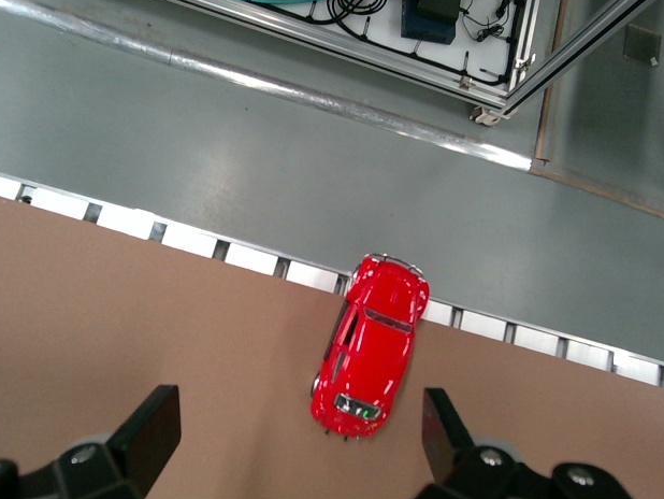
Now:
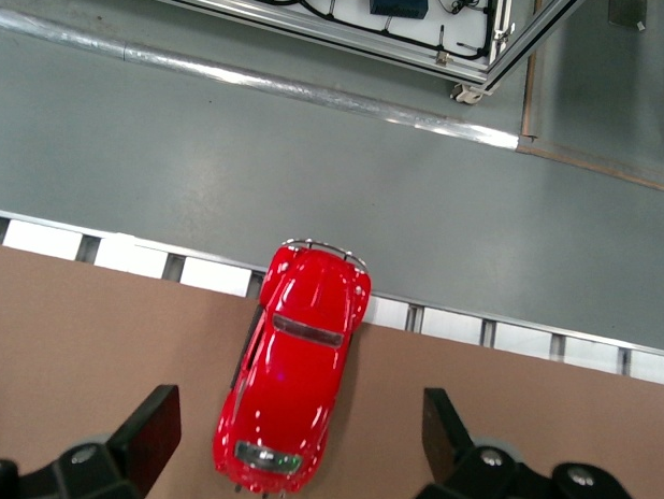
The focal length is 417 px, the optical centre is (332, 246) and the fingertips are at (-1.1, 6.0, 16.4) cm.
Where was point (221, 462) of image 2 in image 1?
[319, 411]
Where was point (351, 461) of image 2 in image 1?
[406, 421]
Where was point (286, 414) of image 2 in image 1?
[371, 378]
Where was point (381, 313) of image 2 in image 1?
[432, 312]
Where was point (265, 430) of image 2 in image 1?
[356, 389]
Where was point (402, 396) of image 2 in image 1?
[445, 375]
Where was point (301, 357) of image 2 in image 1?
[384, 339]
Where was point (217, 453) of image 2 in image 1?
[314, 404]
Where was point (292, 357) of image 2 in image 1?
[378, 338]
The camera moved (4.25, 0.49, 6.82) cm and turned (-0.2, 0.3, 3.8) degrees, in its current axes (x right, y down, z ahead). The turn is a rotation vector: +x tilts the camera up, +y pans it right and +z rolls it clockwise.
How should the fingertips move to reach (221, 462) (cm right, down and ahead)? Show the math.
Match in image 1: (319, 411)
Lens distortion: small
Corrected for the turn = (319, 411) rotated by (0.2, -0.3, -3.8) degrees = (328, 410)
Parallax in x = 328 - 221 = 107 px
Pixels from centre = 328 - 332 = -4 px
Depth = (focal length · move right - pixels from centre · move ahead) / parallax = (417 · 4.25 - (-4) · 6.82) / 107 = (1772.25 - (-27.28)) / 107 = 1799.53 / 107 = 16.8 cm
Right of the camera = (x - centre x) · depth / focal length = (221 - 332) · 16.8 / 417 = -4.5 cm
Down from the camera = (y - centre y) · depth / focal length = (462 - 246) · 16.8 / 417 = 8.7 cm
From the fingertips = (right, down, depth) - fingertips = (-4.5, 8.7, 16.8) - (-1.1, 6.0, 16.4) = (-3.4, 2.7, 0.4) cm
Between the fingers? no
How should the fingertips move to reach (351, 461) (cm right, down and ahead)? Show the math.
Match in image 1: (406, 421)
Lens distortion: small
Corrected for the turn = (406, 421) rotated by (0.2, -0.3, -3.8) degrees = (415, 414)
Parallax in x = 415 - 351 = 64 px
Pixels from centre = 415 - 332 = 83 px
Depth = (focal length · move right - pixels from centre · move ahead) / parallax = (417 · 4.25 - 83 · 6.82) / 64 = (1772.25 - 566.06) / 64 = 1206.19 / 64 = 18.8 cm
Right of the camera = (x - centre x) · depth / focal length = (351 - 332) · 18.8 / 417 = 0.9 cm
Down from the camera = (y - centre y) · depth / focal length = (461 - 246) · 18.8 / 417 = 9.7 cm
From the fingertips = (right, down, depth) - fingertips = (0.9, 9.7, 18.8) - (-1.1, 6.0, 16.4) = (2.0, 3.7, 2.4) cm
Between the fingers? no
